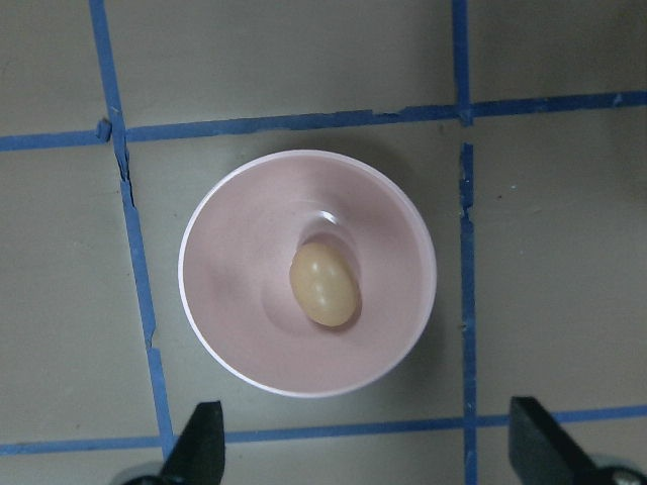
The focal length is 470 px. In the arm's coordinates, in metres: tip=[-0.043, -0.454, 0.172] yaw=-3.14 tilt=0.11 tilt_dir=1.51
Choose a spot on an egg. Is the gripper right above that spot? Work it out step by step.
Egg: pixel (321, 278)
Going straight down, the gripper lands at: (346, 283)
Gap right in the image ≈ -0.017 m
Gap up in the image ≈ 0.003 m
Image right, in the arm's axes = (cos(yaw), sin(yaw)) = (cos(-3.14), sin(-3.14)) = (-1.000, -0.002)
Image up, in the arm's axes = (-sin(yaw), cos(yaw)) = (0.002, -1.000)
Move = gap right · image right + gap up · image up = -0.017 · (-1.000, -0.002) + 0.003 · (0.002, -1.000) = (0.017, -0.003) m
Goal = tip + move = (-0.043, -0.454) + (0.017, -0.003) = (-0.026, -0.457) m
Length of the move = √(0.017² + (-0.003)²) = 0.017 m
Lined up (within 0.02 m)? 0.017 < 0.02, so yes
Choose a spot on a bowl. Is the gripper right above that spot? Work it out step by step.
Bowl: pixel (288, 199)
Going straight down, the gripper lands at: (346, 283)
Gap right in the image ≈ -0.039 m
Gap up in the image ≈ 0.052 m
Image right, in the arm's axes = (cos(yaw), sin(yaw)) = (cos(-3.14), sin(-3.14)) = (-1.000, -0.002)
Image up, in the arm's axes = (-sin(yaw), cos(yaw)) = (0.002, -1.000)
Move = gap right · image right + gap up · image up = -0.039 · (-1.000, -0.002) + 0.052 · (0.002, -1.000) = (0.039, -0.052) m
Goal = tip + move = (-0.043, -0.454) + (0.039, -0.052) = (-0.004, -0.506) m
Length of the move = √(0.039² + (-0.052)²) = 0.065 m
Lined up (within 0.02 m)? 0.065 ≥ 0.02, so no
